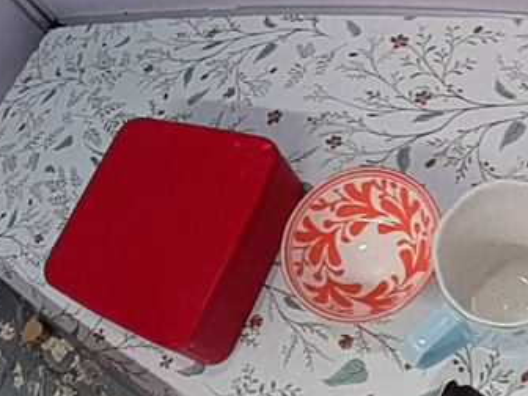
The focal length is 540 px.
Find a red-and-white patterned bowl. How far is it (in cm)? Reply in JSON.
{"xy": [357, 238], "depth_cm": 39.5}
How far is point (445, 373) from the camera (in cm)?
32.3
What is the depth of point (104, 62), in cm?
73.2
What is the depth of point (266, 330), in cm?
40.9
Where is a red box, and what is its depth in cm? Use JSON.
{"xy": [168, 241], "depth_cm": 42.1}
